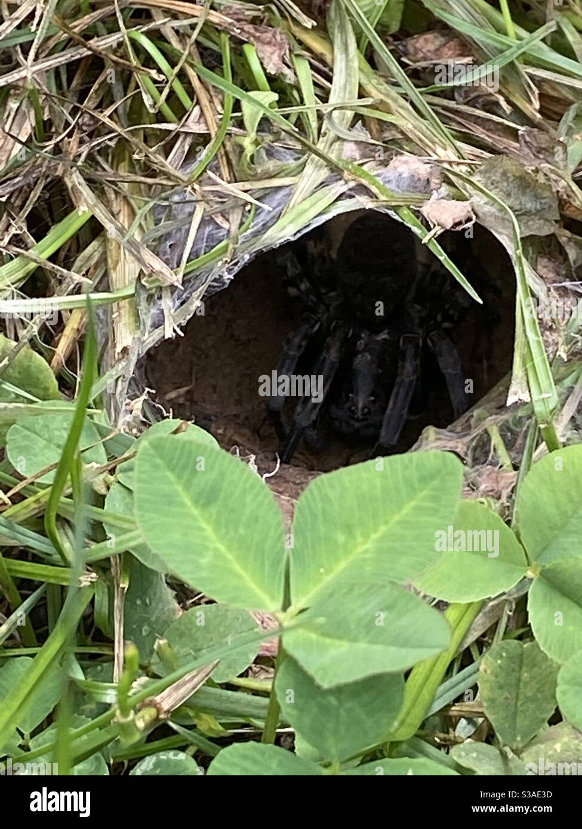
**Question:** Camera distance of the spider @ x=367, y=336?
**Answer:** approx. 18.2 cm

